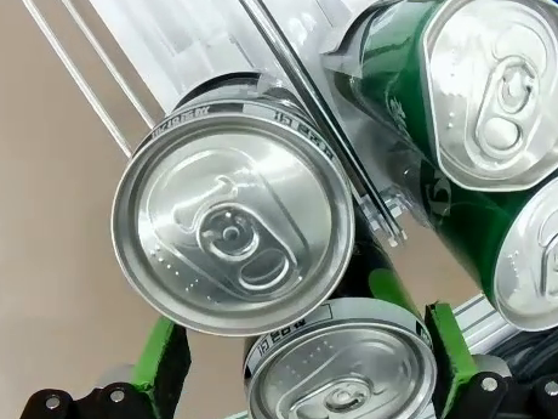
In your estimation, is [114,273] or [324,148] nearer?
[324,148]

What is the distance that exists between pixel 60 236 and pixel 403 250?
21.5cm

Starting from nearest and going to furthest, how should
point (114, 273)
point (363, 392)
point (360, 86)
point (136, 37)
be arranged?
point (363, 392)
point (360, 86)
point (136, 37)
point (114, 273)

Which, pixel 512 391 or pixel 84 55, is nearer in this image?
pixel 512 391

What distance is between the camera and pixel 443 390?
0.356 ft

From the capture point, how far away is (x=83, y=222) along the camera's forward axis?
249 mm

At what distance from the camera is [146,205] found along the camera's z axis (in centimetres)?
9.4

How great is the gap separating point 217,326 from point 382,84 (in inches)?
2.98

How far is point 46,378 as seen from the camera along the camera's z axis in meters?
0.295

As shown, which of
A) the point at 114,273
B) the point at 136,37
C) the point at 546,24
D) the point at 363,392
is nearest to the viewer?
the point at 546,24

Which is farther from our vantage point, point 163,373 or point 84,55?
point 84,55

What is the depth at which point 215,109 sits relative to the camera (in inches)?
3.47

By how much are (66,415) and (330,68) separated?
170 mm

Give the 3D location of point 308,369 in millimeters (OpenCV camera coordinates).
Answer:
(8, 40, 104)

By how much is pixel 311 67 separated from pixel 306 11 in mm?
29

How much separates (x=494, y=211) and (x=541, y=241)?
0.054ft

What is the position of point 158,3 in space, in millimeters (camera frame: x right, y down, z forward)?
(-60, -105, 200)

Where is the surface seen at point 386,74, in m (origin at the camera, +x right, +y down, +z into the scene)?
(0.028, -0.035, 0.109)

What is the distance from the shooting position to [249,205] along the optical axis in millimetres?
92

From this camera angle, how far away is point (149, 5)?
200 mm

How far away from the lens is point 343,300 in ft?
0.346

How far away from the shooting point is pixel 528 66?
0.288ft

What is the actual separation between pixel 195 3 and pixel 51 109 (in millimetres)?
103
